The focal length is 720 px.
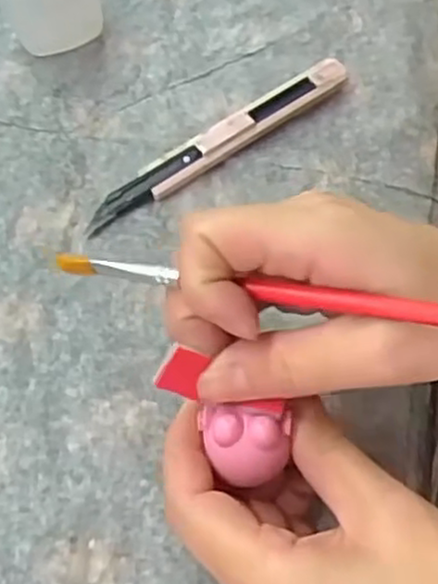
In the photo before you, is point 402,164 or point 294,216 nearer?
point 294,216

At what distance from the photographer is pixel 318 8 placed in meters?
0.369

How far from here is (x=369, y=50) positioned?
0.358 meters

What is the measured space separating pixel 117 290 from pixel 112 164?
6.3 centimetres

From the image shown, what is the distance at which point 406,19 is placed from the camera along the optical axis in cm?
36.7

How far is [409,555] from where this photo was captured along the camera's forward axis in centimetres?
19.9

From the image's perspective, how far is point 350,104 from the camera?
13.54 inches

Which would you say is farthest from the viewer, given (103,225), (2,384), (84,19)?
(84,19)

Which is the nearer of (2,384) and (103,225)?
(2,384)

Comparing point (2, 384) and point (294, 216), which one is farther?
point (2, 384)

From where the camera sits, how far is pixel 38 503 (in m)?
0.264

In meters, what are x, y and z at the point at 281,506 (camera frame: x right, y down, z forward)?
(0.021, 0.071, 0.251)

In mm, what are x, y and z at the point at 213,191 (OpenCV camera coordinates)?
(-2, -45, 321)

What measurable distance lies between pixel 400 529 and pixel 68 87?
248 millimetres

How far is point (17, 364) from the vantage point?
0.285m

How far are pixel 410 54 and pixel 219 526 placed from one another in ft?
0.842

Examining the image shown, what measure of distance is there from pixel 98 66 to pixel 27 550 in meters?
0.218

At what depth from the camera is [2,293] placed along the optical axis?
0.980 ft

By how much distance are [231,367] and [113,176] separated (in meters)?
0.138

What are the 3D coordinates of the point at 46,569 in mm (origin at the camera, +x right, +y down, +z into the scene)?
(-56, 91, 255)

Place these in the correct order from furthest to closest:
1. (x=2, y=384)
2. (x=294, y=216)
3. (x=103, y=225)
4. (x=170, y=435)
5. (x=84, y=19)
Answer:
(x=84, y=19) > (x=103, y=225) > (x=2, y=384) > (x=170, y=435) > (x=294, y=216)

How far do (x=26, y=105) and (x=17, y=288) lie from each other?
0.095m

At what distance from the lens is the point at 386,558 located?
199 mm
